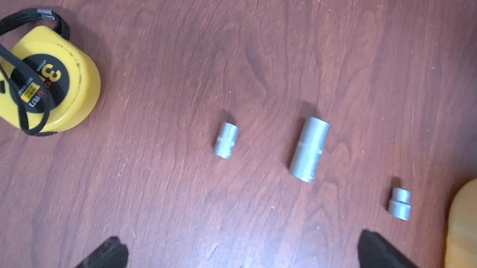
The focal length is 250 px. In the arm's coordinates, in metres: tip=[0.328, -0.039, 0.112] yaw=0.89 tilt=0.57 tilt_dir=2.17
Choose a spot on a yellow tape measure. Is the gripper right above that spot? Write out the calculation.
Yellow tape measure: at (40, 78)
Where the gripper would land: (223, 180)
Error right in the picture ≈ -0.112 m
Error up in the picture ≈ 0.068 m
Picture right, in the arm's axes = (cos(yaw), sin(yaw)) = (cos(0.89), sin(0.89)) = (0.629, 0.777)
Picture up, in the arm's axes = (-sin(yaw), cos(yaw)) = (-0.777, 0.629)
Move = error right × picture right + error up × picture up = -0.112 × (0.629, 0.777) + 0.068 × (-0.777, 0.629) = (-0.123, -0.044) m
Target = tip + move = (0.328, -0.039) + (-0.123, -0.044) = (0.205, -0.083) m
Distance to move = √((-0.123)² + (-0.044)²) = 0.131 m
Lined up (within 0.02 m)? 0.131 ≥ 0.02, so no
